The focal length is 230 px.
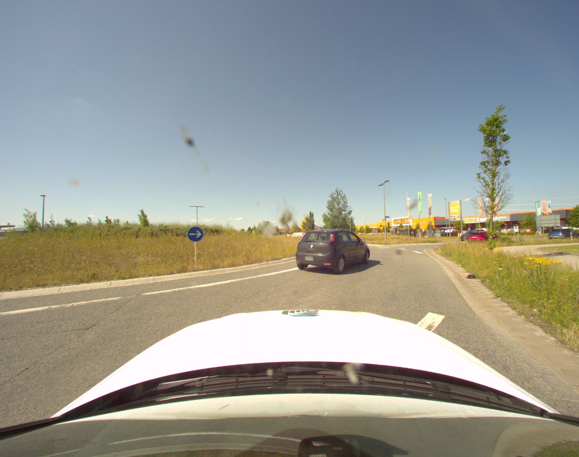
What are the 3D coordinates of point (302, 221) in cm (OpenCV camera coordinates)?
(443, -238, 7403)

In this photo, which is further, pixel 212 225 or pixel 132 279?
pixel 212 225

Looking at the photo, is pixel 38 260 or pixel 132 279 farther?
pixel 38 260

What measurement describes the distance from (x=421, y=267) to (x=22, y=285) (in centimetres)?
1206

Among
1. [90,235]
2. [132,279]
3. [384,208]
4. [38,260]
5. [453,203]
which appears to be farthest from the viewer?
[453,203]

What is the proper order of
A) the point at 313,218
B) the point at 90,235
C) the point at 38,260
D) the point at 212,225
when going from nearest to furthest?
the point at 38,260 < the point at 90,235 < the point at 212,225 < the point at 313,218

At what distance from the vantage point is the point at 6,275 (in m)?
7.33

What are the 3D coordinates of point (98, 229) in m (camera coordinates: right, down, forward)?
(-10.30, 0.08, 12.58)

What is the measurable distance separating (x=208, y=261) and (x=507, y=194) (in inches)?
482

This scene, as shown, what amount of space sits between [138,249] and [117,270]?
214 centimetres

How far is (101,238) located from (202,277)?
27.9 ft

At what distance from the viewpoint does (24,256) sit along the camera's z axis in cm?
933

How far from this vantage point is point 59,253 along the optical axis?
32.2 ft

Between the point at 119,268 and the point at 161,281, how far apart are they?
114 inches

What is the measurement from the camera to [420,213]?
146 ft

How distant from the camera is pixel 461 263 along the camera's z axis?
870 cm

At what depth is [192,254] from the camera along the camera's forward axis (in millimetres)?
10536

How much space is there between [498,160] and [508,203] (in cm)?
178

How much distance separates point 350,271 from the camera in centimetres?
778

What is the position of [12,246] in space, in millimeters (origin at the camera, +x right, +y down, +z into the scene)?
(-11241, 715, 9612)

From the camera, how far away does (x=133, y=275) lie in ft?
23.8

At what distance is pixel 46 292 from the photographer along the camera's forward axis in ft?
19.3

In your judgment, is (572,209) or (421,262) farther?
(572,209)
